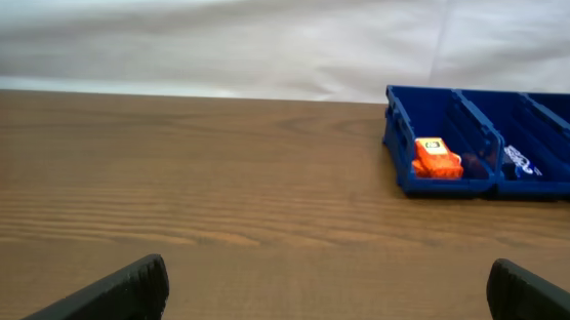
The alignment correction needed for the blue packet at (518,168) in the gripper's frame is 216 millimeters to the right and 115 millimeters down.
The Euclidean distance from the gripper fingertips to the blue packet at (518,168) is 378 millimeters.
